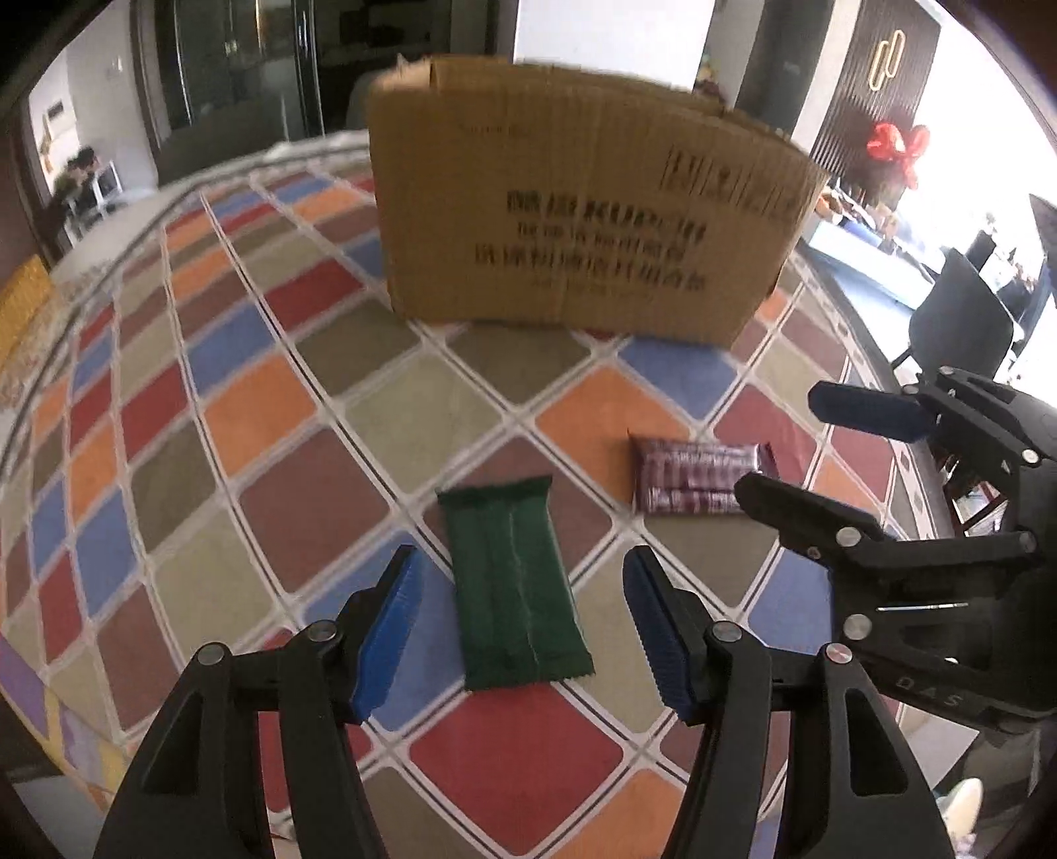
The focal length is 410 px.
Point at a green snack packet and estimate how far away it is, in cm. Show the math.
Pixel: (512, 582)
Endpoints: (455, 592), (566, 576)
Apparent size = sqrt((566 - 455)**2 + (592 - 576)**2) = 112 px
Real size ~ 4.7 cm
Depth = focal length * real size / apparent size = 410 * 4.7 / 112 = 17.2 cm
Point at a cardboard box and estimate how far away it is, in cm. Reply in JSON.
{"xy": [582, 197], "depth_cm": 16.4}
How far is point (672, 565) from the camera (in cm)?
17.8
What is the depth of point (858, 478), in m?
0.214
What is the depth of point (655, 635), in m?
0.084
